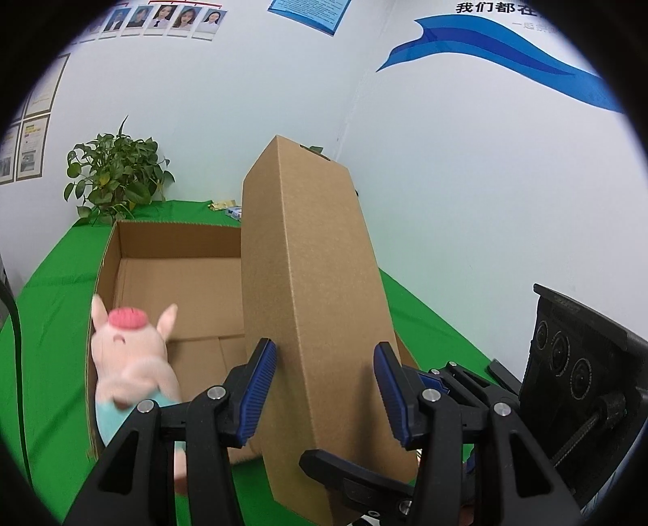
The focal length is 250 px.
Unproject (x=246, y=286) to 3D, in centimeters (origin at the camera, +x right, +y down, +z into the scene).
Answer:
(-5.3, 0.3, 16.2)

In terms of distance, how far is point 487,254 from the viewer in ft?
2.157

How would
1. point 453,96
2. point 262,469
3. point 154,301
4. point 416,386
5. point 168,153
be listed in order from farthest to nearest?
point 168,153 → point 453,96 → point 154,301 → point 262,469 → point 416,386

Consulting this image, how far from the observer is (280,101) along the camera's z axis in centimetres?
90.6

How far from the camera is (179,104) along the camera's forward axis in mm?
699

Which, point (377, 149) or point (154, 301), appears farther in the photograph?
point (377, 149)

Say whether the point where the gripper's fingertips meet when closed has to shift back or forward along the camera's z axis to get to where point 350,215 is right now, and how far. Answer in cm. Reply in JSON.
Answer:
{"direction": "forward", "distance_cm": 5.3}

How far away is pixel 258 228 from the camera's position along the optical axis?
0.539ft

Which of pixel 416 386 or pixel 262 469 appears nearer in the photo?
pixel 416 386

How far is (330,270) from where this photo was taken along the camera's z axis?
0.482 ft

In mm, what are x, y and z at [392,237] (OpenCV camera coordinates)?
(263, -179, 967)

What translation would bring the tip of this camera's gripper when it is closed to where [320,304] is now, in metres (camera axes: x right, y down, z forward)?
(-0.003, -0.023, 0.001)

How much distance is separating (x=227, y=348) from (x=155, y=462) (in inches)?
11.77

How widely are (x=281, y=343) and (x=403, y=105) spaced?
43.77 inches

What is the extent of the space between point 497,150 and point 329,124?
0.819 m

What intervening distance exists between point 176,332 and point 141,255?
0.159 metres

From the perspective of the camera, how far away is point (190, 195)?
97.7cm

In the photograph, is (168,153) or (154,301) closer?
(154,301)

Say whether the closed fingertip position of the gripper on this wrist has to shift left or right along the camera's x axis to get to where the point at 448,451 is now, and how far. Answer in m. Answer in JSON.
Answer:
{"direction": "right", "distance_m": 0.033}

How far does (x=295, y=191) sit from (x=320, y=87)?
1.167 meters

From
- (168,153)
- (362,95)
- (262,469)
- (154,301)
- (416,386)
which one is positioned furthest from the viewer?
(362,95)

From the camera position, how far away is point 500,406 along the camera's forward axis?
2.49 inches

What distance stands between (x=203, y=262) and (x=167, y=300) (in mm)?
102

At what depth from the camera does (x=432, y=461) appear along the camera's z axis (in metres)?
0.049

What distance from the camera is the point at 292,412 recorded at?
0.360 feet

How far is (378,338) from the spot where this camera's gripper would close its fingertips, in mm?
33

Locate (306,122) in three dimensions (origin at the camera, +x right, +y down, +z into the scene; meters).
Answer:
(-0.097, -0.768, 1.027)
